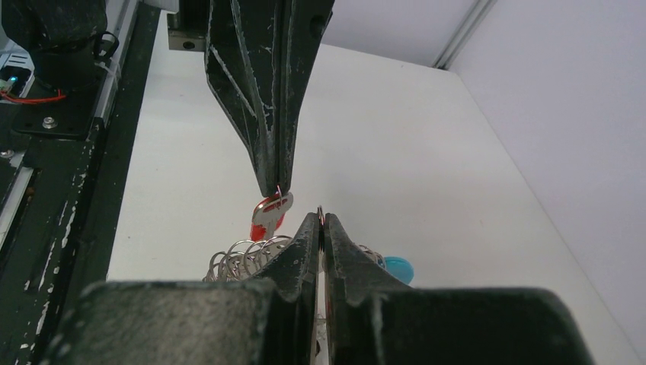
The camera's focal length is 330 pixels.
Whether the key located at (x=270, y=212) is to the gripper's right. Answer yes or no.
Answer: no
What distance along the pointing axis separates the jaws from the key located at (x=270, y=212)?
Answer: 0.6 inches
